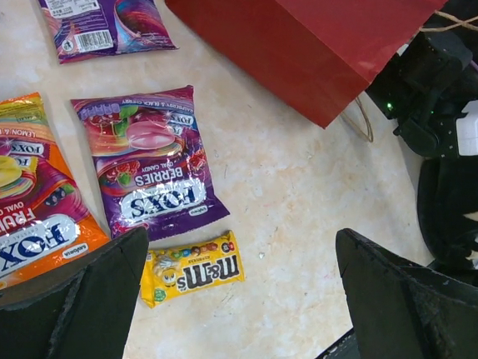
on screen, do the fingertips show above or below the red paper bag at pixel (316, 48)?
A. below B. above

A.

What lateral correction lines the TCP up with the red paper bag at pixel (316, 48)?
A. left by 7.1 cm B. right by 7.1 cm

B.

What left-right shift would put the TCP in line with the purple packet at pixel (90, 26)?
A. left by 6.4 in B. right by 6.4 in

A.

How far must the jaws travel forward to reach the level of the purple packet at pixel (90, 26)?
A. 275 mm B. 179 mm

A.

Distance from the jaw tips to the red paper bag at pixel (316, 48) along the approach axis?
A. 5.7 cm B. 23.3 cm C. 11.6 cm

B.

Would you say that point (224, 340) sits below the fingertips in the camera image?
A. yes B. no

A.

